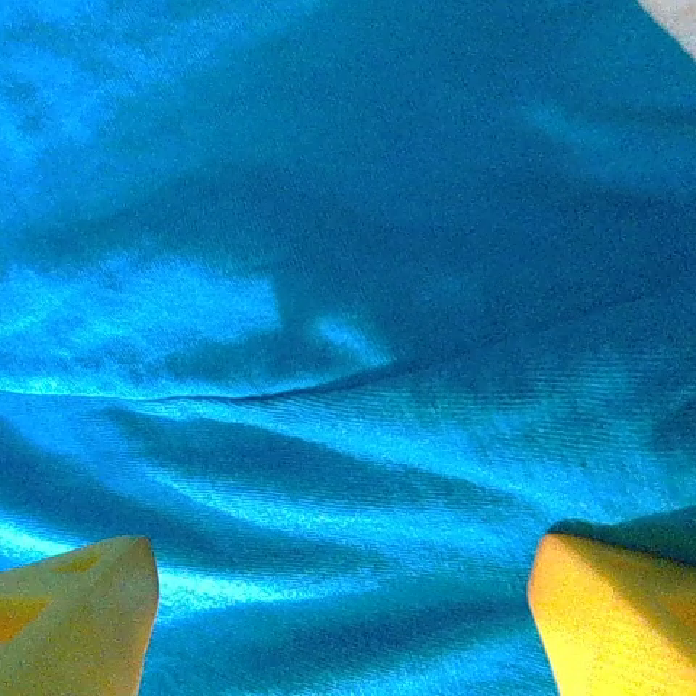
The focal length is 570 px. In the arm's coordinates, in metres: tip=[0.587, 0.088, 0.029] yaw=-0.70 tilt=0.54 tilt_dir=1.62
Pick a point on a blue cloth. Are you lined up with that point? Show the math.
Blue cloth: at (331, 297)
Going straight down, the gripper lands at: (367, 543)
Gap right in the picture ≈ -0.004 m
Gap up in the picture ≈ 0.044 m
Picture right, in the arm's axes = (cos(yaw), sin(yaw)) = (cos(-0.70), sin(-0.70)) = (0.765, -0.644)
Picture up, in the arm's axes = (-sin(yaw), cos(yaw)) = (0.644, 0.765)
Move = gap right * picture right + gap up * picture up = -0.004 * (0.765, -0.644) + 0.044 * (0.644, 0.765) = (0.025, 0.036) m
Target = tip + move = (0.587, 0.088) + (0.025, 0.036) = (0.612, 0.124) m
Distance to move = sqrt(0.025^2 + 0.036^2) = 0.044 m
Lined up (within 0.02 m)? 0.044 >= 0.02, so no
